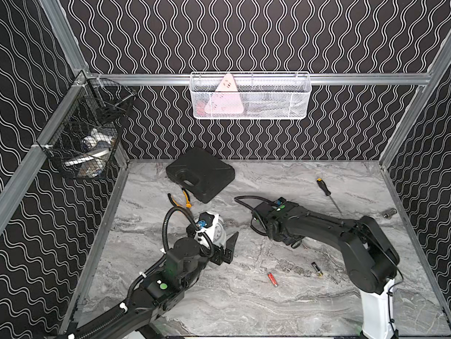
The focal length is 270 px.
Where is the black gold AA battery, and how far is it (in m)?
(319, 273), 0.901 m
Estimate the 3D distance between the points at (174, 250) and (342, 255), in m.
0.347
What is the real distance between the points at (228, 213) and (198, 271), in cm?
41.7
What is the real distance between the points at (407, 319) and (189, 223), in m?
0.715
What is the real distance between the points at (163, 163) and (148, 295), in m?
0.759
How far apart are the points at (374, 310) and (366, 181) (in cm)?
69.7
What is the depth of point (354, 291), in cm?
87.4
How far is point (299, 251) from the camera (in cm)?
96.3
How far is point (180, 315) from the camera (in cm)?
83.2
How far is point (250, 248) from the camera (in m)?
0.969
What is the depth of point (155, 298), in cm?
56.9
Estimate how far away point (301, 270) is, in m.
0.919
